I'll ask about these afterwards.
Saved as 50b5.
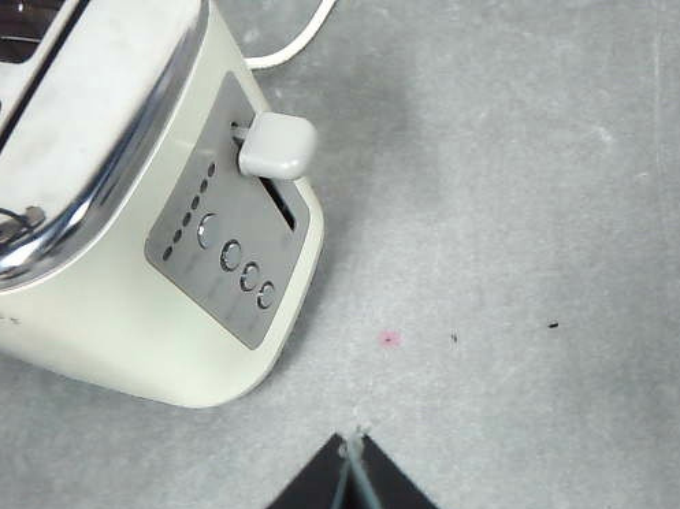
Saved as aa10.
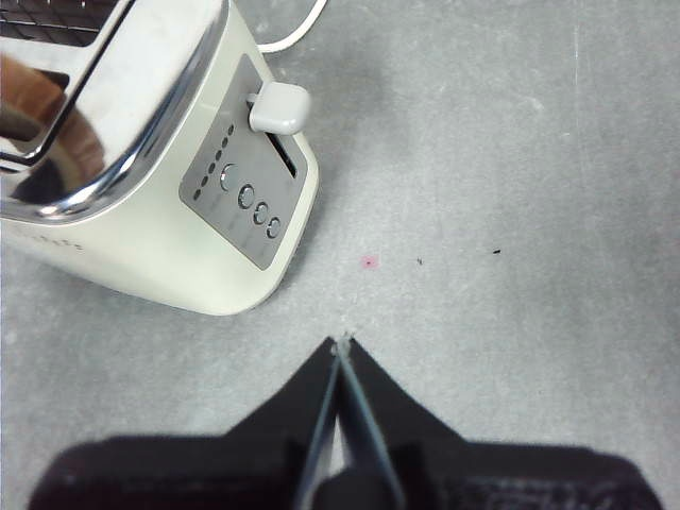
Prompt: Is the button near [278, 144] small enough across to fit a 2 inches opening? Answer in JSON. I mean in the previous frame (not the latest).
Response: {"estimate": true}

